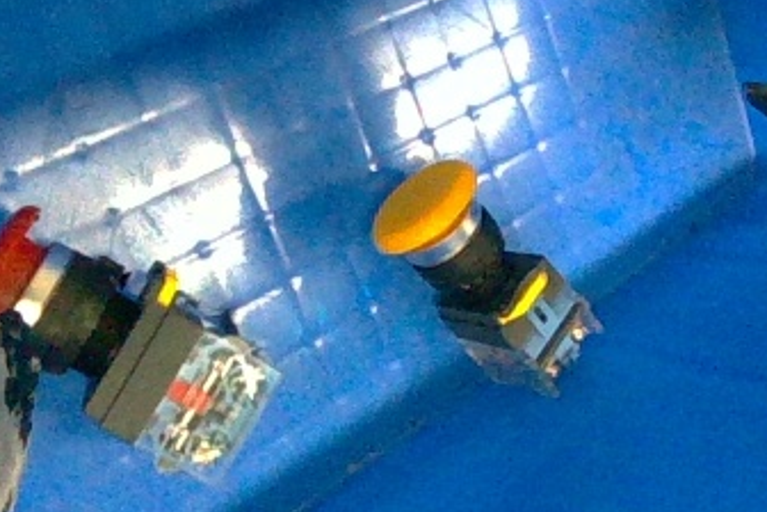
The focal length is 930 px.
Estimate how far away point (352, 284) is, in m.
0.296
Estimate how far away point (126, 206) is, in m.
0.259
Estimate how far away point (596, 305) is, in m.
0.343
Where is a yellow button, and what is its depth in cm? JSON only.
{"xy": [425, 211], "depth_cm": 27.8}
